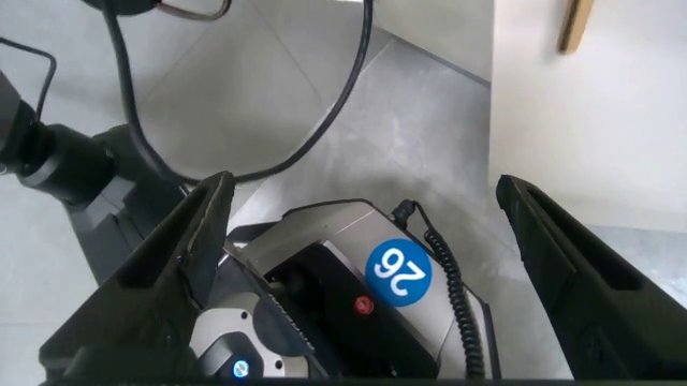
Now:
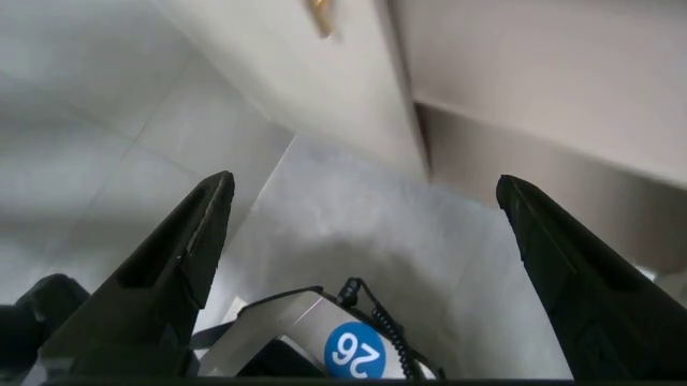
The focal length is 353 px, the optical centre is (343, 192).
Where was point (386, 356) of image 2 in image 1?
[432, 277]
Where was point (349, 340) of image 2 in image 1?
[395, 256]
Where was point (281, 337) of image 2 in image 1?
[324, 241]
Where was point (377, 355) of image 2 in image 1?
[422, 275]
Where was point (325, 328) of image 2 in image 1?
[372, 240]
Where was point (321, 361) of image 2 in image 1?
[361, 271]
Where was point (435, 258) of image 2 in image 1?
[492, 209]
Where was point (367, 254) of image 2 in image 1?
[419, 194]
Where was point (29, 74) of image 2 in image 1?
out of view
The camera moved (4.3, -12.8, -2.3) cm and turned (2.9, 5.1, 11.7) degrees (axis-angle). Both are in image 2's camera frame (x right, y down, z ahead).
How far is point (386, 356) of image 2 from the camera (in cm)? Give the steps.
Match in image 1: (432, 277)
Lens distortion: small
Corrected for the turn = (432, 277) rotated by (-2.9, -5.1, -11.7) degrees = (417, 277)
Parallax in y = 277 - 356 = -79 px
Pixels from centre = 277 - 192 = 85 px
Depth = (focal length * move down - pixels from centre * move ahead) / parallax = (353 * (-12.8) - 85 * (-2.3)) / (-79) = (-4518.4 - (-195.5)) / (-79) = -4322.9 / (-79) = 54.7 cm
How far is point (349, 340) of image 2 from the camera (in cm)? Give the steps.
Match in image 1: (395, 256)
Lens distortion: small
Corrected for the turn = (395, 256) rotated by (-2.9, -5.1, -11.7) degrees = (377, 265)
Parallax in y = 265 - 340 = -75 px
Pixels from centre = 265 - 192 = 73 px
Depth = (focal length * move down - pixels from centre * move ahead) / parallax = (353 * (-12.8) - 73 * (-2.3)) / (-75) = (-4518.4 - (-167.9)) / (-75) = -4350.5 / (-75) = 58.0 cm
